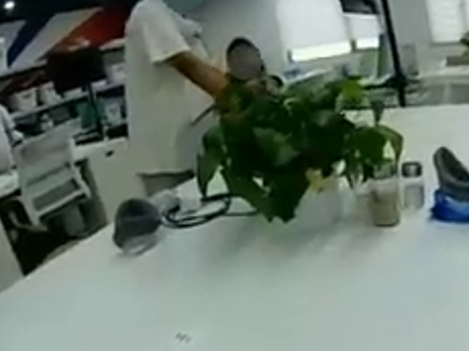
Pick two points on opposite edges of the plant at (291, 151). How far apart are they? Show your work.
True size ≈ 37.5 cm
Endpoints: (201, 156), (401, 145)
Size in pixels = √((401 − 201)² + (156 − 145)²) = 200 px
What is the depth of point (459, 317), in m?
0.526
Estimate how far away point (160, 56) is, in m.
1.320
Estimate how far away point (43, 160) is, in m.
2.688
